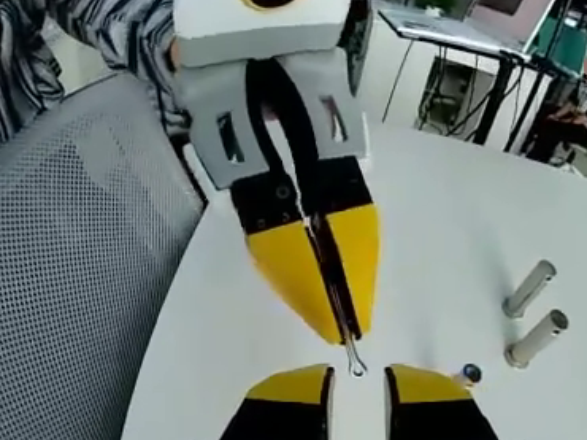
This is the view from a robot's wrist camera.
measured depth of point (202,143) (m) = 0.127
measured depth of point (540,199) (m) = 0.411
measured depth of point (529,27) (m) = 0.418
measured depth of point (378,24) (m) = 1.656
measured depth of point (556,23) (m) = 1.067
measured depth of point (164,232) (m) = 0.297
